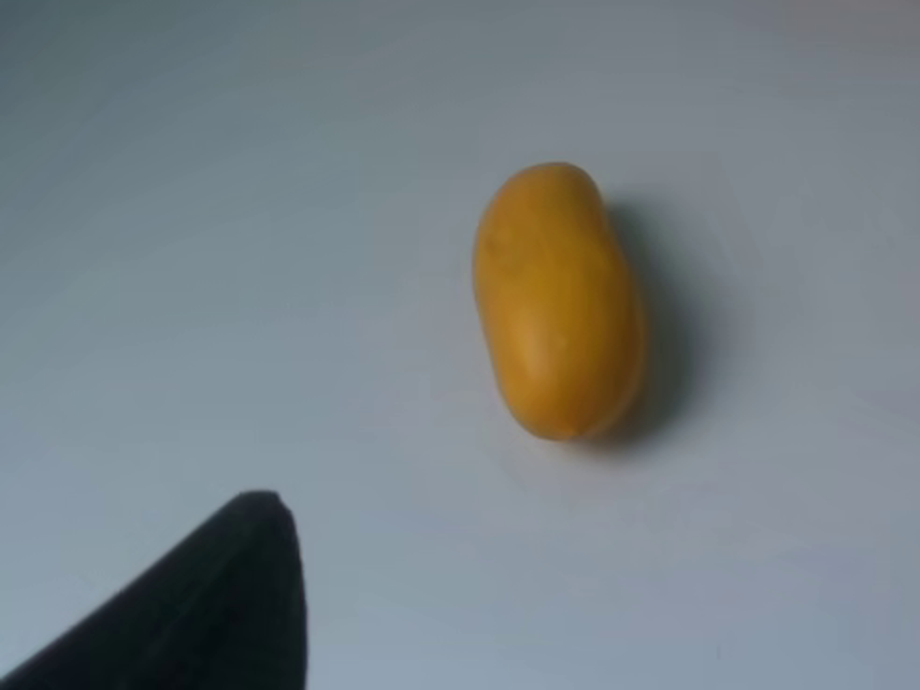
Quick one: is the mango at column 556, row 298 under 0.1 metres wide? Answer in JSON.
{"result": true}
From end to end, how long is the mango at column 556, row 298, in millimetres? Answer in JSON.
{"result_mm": 111}
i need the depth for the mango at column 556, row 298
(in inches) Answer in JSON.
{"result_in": 16}
